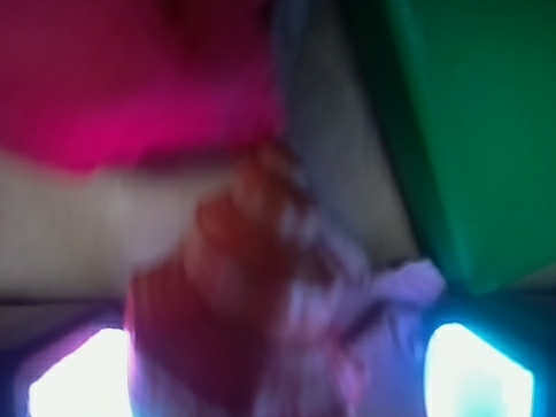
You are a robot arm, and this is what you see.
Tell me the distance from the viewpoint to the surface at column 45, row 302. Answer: around 6.1 cm
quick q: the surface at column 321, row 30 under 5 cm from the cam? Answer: no
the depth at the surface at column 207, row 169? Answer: around 6.4 cm
